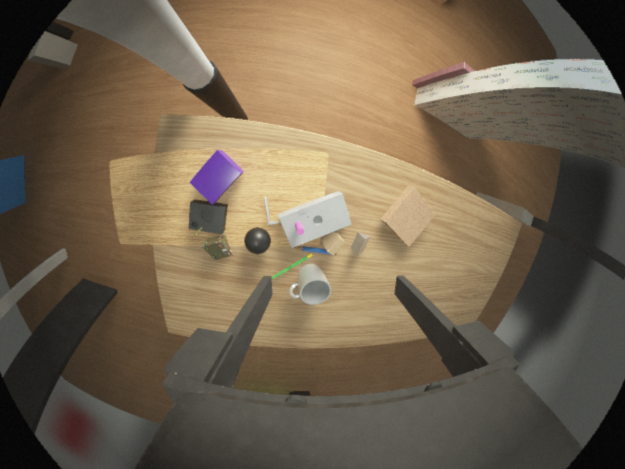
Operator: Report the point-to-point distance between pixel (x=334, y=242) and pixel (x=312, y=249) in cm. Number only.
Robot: 7.8
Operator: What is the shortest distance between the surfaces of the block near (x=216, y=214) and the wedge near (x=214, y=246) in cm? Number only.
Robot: 1.1
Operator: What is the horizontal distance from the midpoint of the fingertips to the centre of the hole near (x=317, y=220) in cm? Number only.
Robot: 9.6
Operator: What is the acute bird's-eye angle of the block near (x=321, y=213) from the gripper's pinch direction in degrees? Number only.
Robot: 19
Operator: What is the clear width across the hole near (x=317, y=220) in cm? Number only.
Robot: 2.4
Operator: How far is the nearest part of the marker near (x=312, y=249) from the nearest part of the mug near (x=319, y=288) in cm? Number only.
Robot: 3.9
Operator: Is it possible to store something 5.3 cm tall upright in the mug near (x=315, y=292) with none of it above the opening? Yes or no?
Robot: Yes.
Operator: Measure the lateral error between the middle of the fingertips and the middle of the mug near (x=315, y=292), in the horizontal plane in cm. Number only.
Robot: 24.8
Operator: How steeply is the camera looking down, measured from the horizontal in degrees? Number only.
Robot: 67
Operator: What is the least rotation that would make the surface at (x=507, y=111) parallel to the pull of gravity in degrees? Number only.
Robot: 0
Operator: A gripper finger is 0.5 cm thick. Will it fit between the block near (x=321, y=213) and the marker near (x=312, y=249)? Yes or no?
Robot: Yes.
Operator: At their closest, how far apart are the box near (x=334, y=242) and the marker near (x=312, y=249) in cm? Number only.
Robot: 0.9
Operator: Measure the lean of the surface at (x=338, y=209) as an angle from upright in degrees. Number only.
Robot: 90
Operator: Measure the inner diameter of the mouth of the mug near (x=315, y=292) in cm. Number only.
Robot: 7.4
